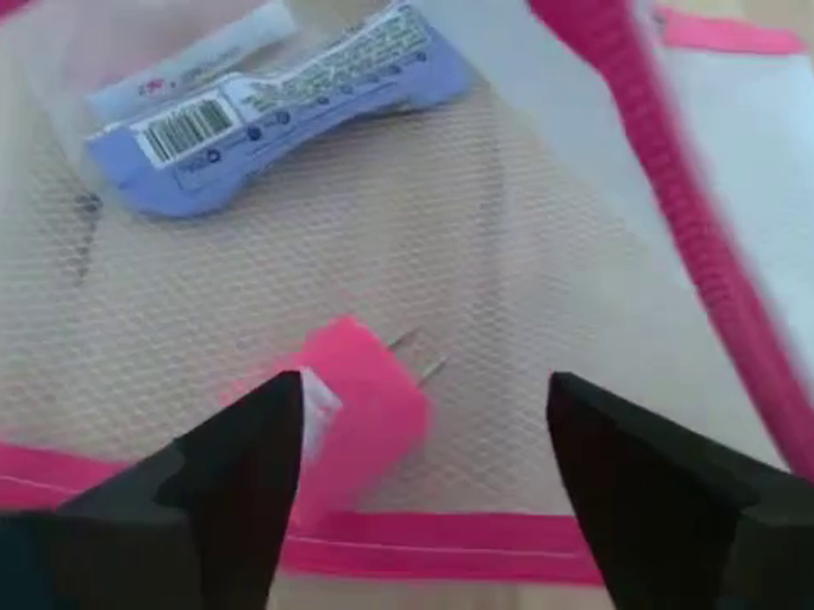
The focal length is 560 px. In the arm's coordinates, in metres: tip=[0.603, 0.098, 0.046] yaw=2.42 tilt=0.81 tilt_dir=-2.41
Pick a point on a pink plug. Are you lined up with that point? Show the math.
Pink plug: at (356, 407)
Where the gripper would land, going straight down: (395, 444)
Error right in the picture ≈ -0.011 m
Error up in the picture ≈ 0.009 m
Picture right, in the arm's axes = (cos(yaw), sin(yaw)) = (cos(2.42), sin(2.42)) = (-0.751, 0.661)
Picture up, in the arm's axes = (-sin(yaw), cos(yaw)) = (-0.661, -0.751)
Move = error right * picture right + error up * picture up = -0.011 * (-0.751, 0.661) + 0.009 * (-0.661, -0.751) = (0.002, -0.014) m
New position = tip + move = (0.603, 0.098) + (0.002, -0.014) = (0.605, 0.084) m
Distance to move = sqrt(0.002^2 + (-0.014)^2) = 0.014 m
Lined up (within 0.02 m)? 0.014 < 0.02, so yes
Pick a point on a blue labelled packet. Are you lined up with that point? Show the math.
Blue labelled packet: at (265, 109)
Where the gripper would land, going straight down: (395, 444)
Error right in the picture ≈ -0.043 m
Error up in the picture ≈ 0.101 m
Picture right, in the arm's axes = (cos(yaw), sin(yaw)) = (cos(2.42), sin(2.42)) = (-0.751, 0.661)
Picture up, in the arm's axes = (-sin(yaw), cos(yaw)) = (-0.661, -0.751)
Move = error right * picture right + error up * picture up = -0.043 * (-0.751, 0.661) + 0.101 * (-0.661, -0.751) = (-0.034, -0.104) m
New position = tip + move = (0.603, 0.098) + (-0.034, -0.104) = (0.569, -0.006) m
Distance to move = sqrt((-0.034)^2 + (-0.104)^2) = 0.109 m
Lined up (within 0.02 m)? 0.109 >= 0.02, so no
